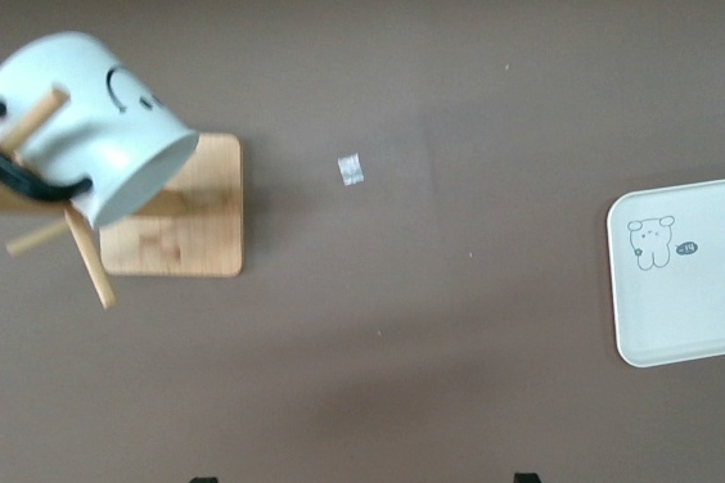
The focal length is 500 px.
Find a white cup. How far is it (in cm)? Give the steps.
Pixel: (116, 135)
Endpoints: (37, 173), (131, 73)
Size in pixels = √((131 - 37)² + (173 - 73)²) = 137 px
True size ≈ 8.8 cm
Depth = focal length × true size / size in pixels = 500 × 8.8 / 137 = 32.1 cm
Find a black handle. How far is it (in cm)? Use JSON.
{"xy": [13, 176], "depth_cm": 27.5}
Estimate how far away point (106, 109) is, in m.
0.301
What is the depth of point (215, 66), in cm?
55.8
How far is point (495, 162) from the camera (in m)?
0.590
